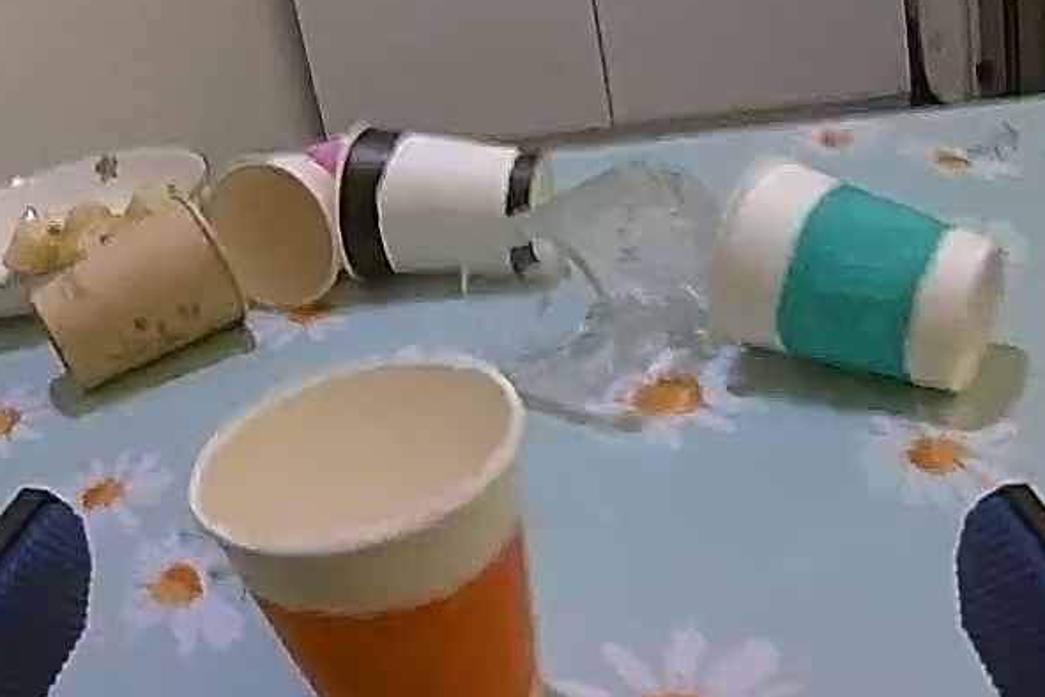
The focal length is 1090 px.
Prompt: In the horizontal range covered by the teal-banded cup at x=847, y=278 and the orange-banded cup at x=366, y=494, is the teal-banded cup at x=847, y=278 at the right or left end?
Response: right

Prompt: Which way must the camera pan, left or right, for the teal-banded cup at x=847, y=278 to arrive at the middle of the frame?
Response: right

Prompt: If the arm was aimed at the orange-banded cup at x=366, y=494 but stopped at the tan cup at x=151, y=285, on which side of its target did it miss, left or right?
Response: left

Prompt: Someone ordered these by distance from the lens, farthest first: the orange-banded cup at x=366, y=494, then the tan cup at x=151, y=285. Is that wrong or correct?
Response: wrong

Prompt: Towing the tan cup at x=151, y=285 and the orange-banded cup at x=366, y=494 away from the lens together, is the orange-banded cup at x=366, y=494 the trailing one?
Response: yes

